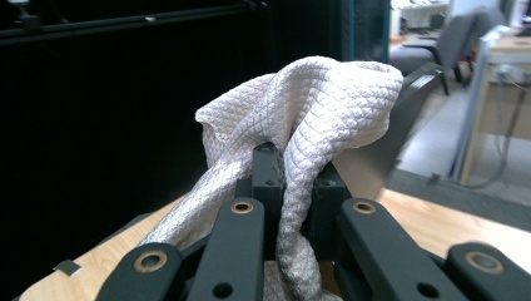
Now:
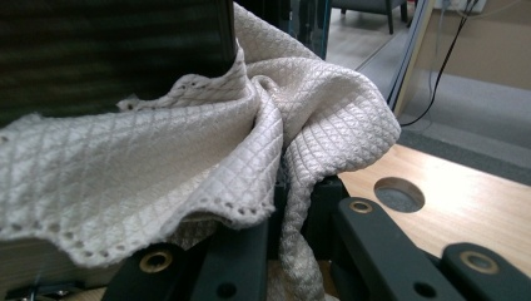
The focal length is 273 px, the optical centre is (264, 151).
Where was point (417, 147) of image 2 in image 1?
[495, 212]
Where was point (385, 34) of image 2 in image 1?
[440, 95]
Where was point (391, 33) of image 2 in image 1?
[447, 94]
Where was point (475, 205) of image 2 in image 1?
out of view
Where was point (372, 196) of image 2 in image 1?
hidden
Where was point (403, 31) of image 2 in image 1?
[461, 92]
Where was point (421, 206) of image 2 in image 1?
hidden
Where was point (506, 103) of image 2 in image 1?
out of view
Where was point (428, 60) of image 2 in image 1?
[493, 126]
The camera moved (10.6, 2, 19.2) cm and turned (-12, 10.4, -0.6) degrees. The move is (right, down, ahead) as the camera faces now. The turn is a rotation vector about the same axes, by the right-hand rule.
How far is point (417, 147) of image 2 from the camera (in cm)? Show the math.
Same point in image 1: (495, 212)
Lens distortion: small
Without the rotation = (495, 212) rotated by (12, -10.4, 0.6) degrees = (416, 152)
Shift in y = 152 - 147 = 5 px, too small to triangulate
Depth ≈ 134.0 cm
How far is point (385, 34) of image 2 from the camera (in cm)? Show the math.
Same point in image 1: (440, 95)
Lens distortion: small
Without the rotation = (440, 95) rotated by (12, -10.4, 0.6) degrees = (386, 42)
Shift in y = 42 - 34 = 8 px, too small to triangulate
Depth ≈ 272.2 cm
